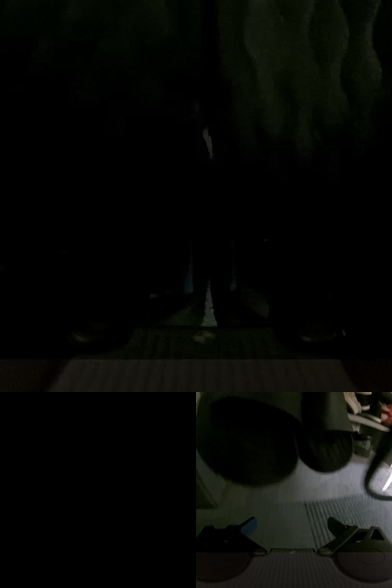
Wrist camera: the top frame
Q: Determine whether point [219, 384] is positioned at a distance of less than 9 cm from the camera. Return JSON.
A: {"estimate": true}
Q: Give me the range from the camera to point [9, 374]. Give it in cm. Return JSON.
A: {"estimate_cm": 4.7}
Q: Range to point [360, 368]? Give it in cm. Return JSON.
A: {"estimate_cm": 4.9}
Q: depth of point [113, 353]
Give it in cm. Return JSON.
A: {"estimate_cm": 5.4}
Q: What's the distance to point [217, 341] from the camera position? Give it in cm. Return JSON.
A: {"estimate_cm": 5.8}
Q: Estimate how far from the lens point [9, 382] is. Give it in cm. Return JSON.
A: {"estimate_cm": 4.6}
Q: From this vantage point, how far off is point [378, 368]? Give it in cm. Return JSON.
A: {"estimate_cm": 4.9}
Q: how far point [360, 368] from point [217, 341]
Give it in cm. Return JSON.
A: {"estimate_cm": 2.2}
